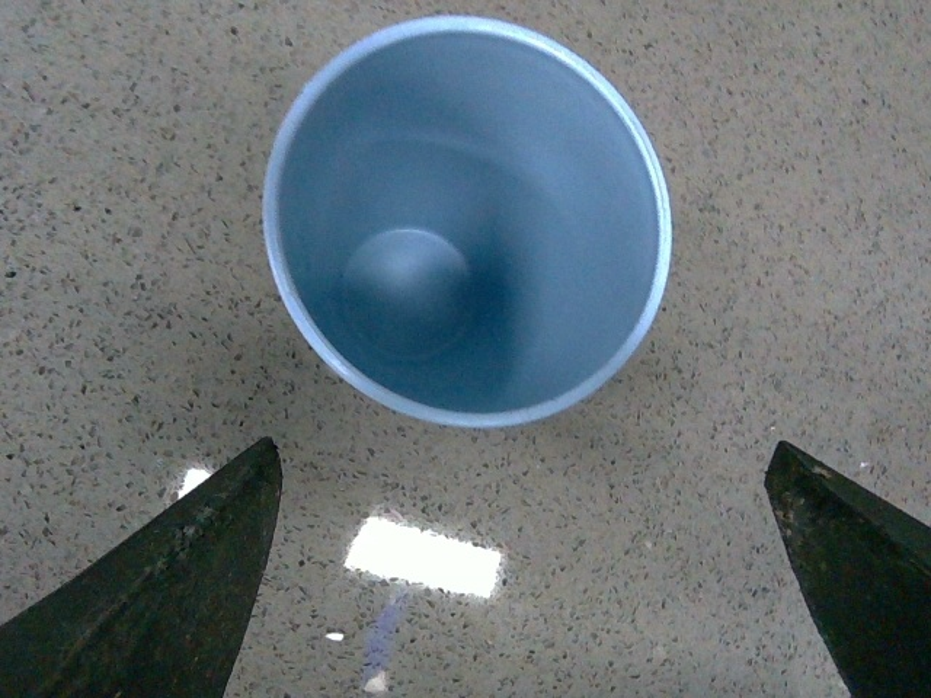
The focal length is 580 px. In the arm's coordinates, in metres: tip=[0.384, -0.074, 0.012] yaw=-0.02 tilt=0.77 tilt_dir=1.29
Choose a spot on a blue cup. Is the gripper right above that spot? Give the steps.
Blue cup: pixel (467, 217)
Spot straight below the gripper: (411, 473)
Gap right in the image ≈ 0.009 m
Gap up in the image ≈ 0.081 m
Image right, in the arm's axes = (cos(yaw), sin(yaw)) = (cos(-0.02), sin(-0.02)) = (1.000, -0.020)
Image up, in the arm's axes = (-sin(yaw), cos(yaw)) = (0.020, 1.000)
Move = gap right × image right + gap up × image up = 0.009 × (1.000, -0.020) + 0.081 × (0.020, 1.000) = (0.011, 0.081) m
Target = tip + move = (0.384, -0.074) + (0.011, 0.081) = (0.395, 0.007) m
Distance to move = √(0.011² + 0.081²) = 0.082 m
Lined up (within 0.02 m)? 0.082 ≥ 0.02, so no
